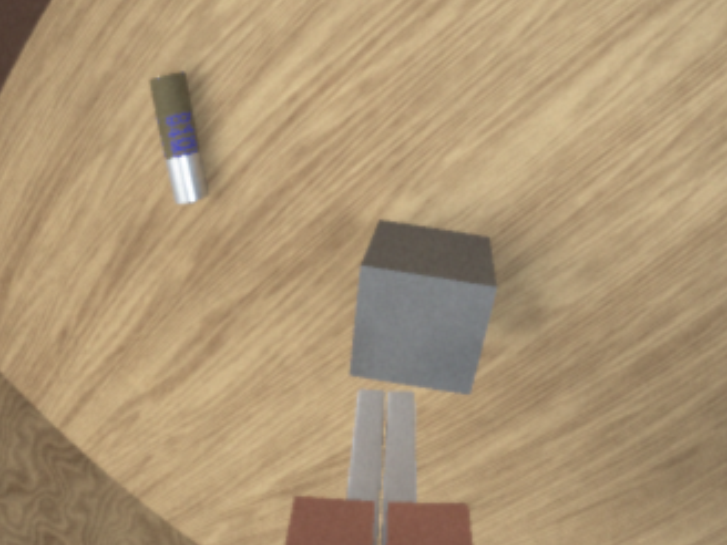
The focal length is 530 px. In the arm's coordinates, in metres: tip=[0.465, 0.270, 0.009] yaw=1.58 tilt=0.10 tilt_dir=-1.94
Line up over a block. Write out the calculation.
Block: at (422, 306)
Going straight down, the gripper lands at: (397, 352)
Gap right in the image ≈ 0.007 m
Gap up in the image ≈ 0.018 m
Image right, in the arm's axes = (cos(yaw), sin(yaw)) = (cos(1.58), sin(1.58)) = (-0.009, 1.000)
Image up, in the arm's axes = (-sin(yaw), cos(yaw)) = (-1.000, -0.009)
Move = gap right * image right + gap up * image up = 0.007 * (-0.009, 1.000) + 0.018 * (-1.000, -0.009) = (-0.018, 0.007) m
Goal = tip + move = (0.465, 0.270) + (-0.018, 0.007) = (0.447, 0.277) m
Length of the move = sqrt((-0.018)^2 + 0.007^2) = 0.019 m
Lined up already (within 0.02 m)? 0.019 < 0.02, so yes
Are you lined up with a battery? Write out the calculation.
Battery: at (178, 138)
Going straight down, the gripper lands at: (397, 352)
Gap right in the image ≈ -0.088 m
Gap up in the image ≈ 0.063 m
Image right, in the arm's axes = (cos(yaw), sin(yaw)) = (cos(1.58), sin(1.58)) = (-0.009, 1.000)
Image up, in the arm's axes = (-sin(yaw), cos(yaw)) = (-1.000, -0.009)
Move = gap right * image right + gap up * image up = -0.088 * (-0.009, 1.000) + 0.063 * (-1.000, -0.009) = (-0.062, -0.089) m
Goal = tip + move = (0.465, 0.270) + (-0.062, -0.089) = (0.403, 0.181) m
Length of the move = sqrt((-0.062)^2 + (-0.089)^2) = 0.108 m
Lined up (within 0.02 m)? 0.108 >= 0.02, so no
